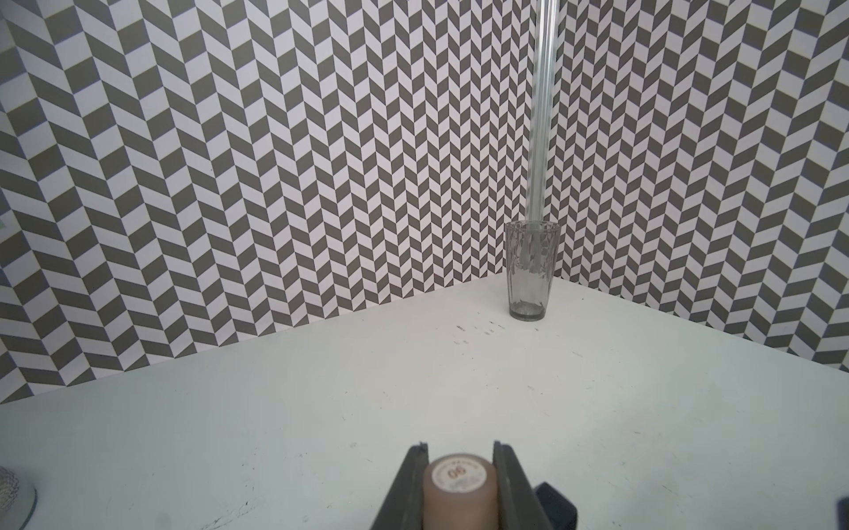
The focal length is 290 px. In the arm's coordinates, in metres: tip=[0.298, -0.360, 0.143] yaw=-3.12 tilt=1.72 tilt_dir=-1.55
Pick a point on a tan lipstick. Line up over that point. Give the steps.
Tan lipstick: pixel (460, 490)
Spot straight below the gripper: below the image
Gap right in the image ≈ 0.003 m
Gap up in the image ≈ -0.021 m (measured in the arm's xy plane; from this camera angle, the point appears above the landing spot)
Image right, in the arm's axes = (cos(yaw), sin(yaw)) = (cos(-3.12), sin(-3.12)) = (-1.000, -0.022)
Image up, in the arm's axes = (-sin(yaw), cos(yaw)) = (0.022, -1.000)
Move = gap right × image right + gap up × image up = 0.003 × (-1.000, -0.022) + (-0.021) × (0.022, -1.000) = (-0.003, 0.021) m
Goal = tip + move = (0.298, -0.360) + (-0.003, 0.021) = (0.295, -0.339) m
Distance to move = √((-0.003)² + 0.021²) = 0.021 m
Already lined up (within 0.02 m)? 0.021 ≥ 0.02, so no
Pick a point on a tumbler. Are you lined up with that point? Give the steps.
Tumbler: pixel (531, 270)
Spot straight below the gripper: below the image
Gap right in the image ≈ 0.118 m
Gap up in the image ≈ 0.348 m
Image right, in the arm's axes = (cos(yaw), sin(yaw)) = (cos(-3.12), sin(-3.12)) = (-1.000, -0.022)
Image up, in the arm's axes = (-sin(yaw), cos(yaw)) = (0.022, -1.000)
Move = gap right × image right + gap up × image up = 0.118 × (-1.000, -0.022) + 0.348 × (0.022, -1.000) = (-0.110, -0.351) m
Goal = tip + move = (0.298, -0.360) + (-0.110, -0.351) = (0.188, -0.711) m
Distance to move = √((-0.110)² + (-0.351)²) = 0.368 m
Lined up (within 0.02 m)? 0.368 ≥ 0.02, so no
